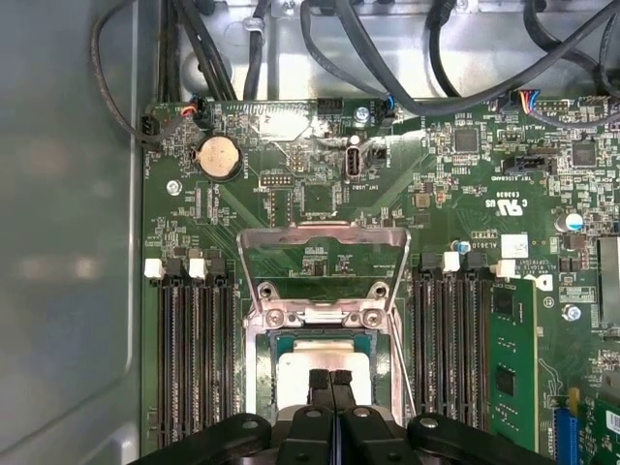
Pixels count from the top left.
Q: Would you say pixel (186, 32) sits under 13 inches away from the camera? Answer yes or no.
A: yes
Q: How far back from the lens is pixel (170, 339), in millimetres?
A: 187
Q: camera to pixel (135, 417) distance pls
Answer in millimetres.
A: 186
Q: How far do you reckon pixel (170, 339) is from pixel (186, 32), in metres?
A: 0.162
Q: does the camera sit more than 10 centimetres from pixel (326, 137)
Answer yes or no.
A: yes
